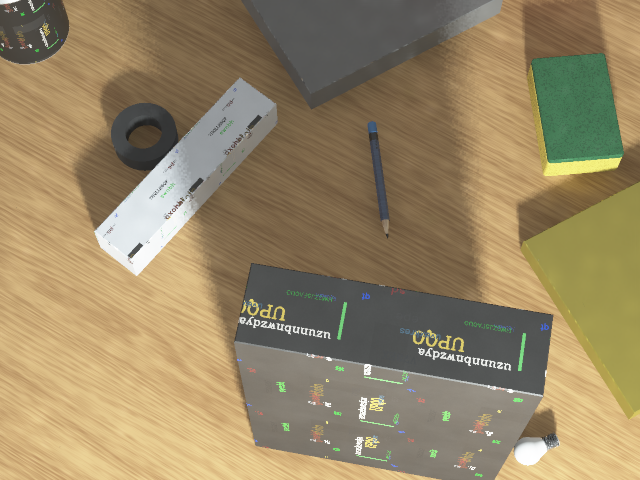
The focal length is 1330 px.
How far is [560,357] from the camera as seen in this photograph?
1.10 m

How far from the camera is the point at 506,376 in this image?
2.625 ft

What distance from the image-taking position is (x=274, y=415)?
962mm

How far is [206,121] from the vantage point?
113.5cm

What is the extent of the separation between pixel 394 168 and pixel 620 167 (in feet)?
0.65

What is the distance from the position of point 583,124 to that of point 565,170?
42mm

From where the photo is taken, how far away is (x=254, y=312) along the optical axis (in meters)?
0.82

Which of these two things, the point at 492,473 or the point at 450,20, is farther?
the point at 450,20

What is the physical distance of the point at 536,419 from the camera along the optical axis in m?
1.08

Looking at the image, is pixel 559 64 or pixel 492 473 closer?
pixel 492 473

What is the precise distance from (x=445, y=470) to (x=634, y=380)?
6.84 inches

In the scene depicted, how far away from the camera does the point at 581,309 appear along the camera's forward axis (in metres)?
1.09

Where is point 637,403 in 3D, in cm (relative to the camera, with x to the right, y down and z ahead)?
(25.3, 13.0, 105.9)

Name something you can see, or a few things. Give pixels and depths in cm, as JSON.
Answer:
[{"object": "box", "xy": [387, 373], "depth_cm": 81.1}, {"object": "pencil", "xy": [379, 176], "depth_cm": 114.9}]

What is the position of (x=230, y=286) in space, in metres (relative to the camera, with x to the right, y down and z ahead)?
(-0.075, 0.039, 1.119)

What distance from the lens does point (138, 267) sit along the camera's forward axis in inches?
43.80

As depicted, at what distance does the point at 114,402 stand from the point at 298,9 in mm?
383

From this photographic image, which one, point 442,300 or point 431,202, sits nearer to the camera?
point 442,300
